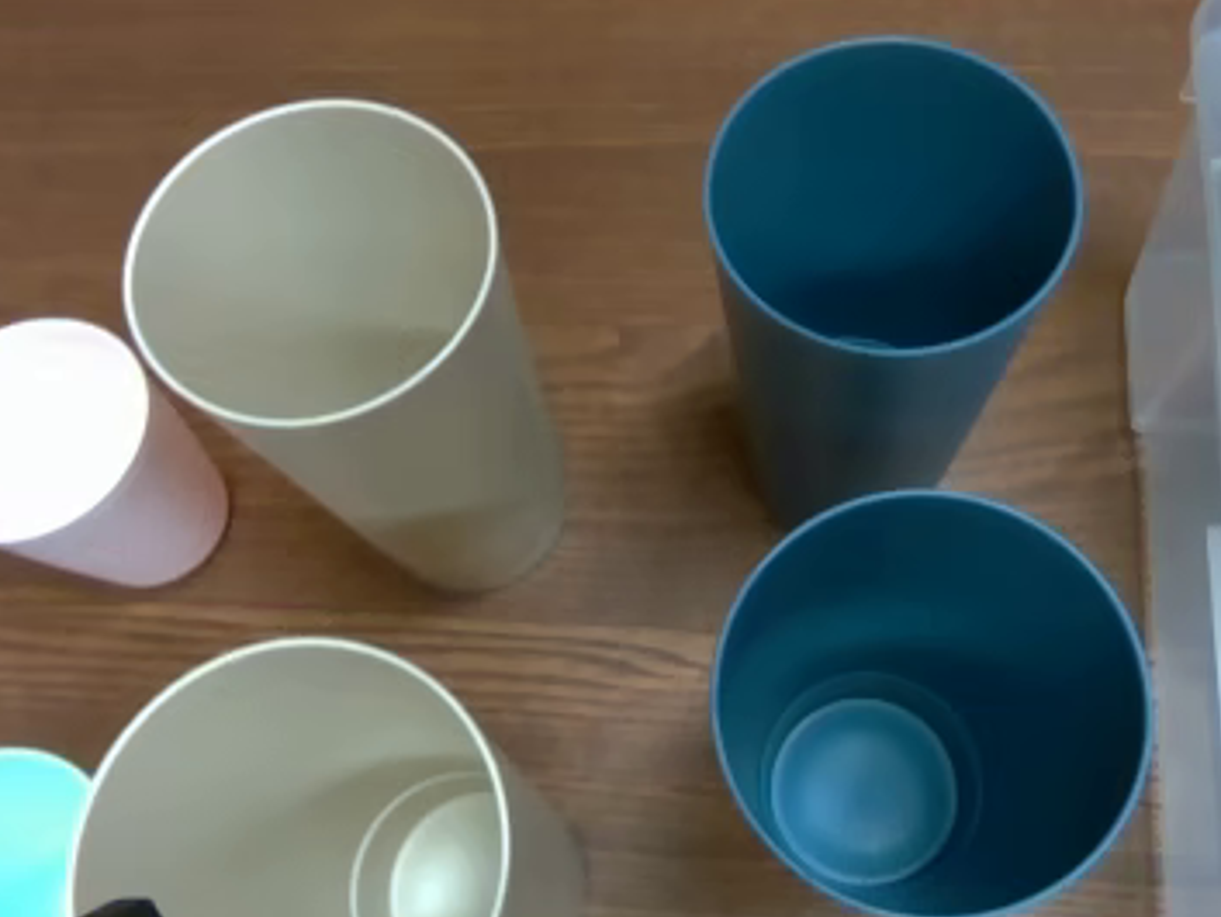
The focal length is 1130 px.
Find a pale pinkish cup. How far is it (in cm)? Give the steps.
Location: (57, 468)
Endpoints: (40, 559), (108, 333)
Span in the image = sqrt((108 - 40)**2 + (559 - 333)**2) = 236 px
True span ~ 7.5 cm
Depth = focal length * true span / span in the image = 1130 * 7.5 / 236 = 35.9 cm
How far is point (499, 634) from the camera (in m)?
0.409
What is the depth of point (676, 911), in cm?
37.7
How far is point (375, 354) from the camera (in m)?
0.369
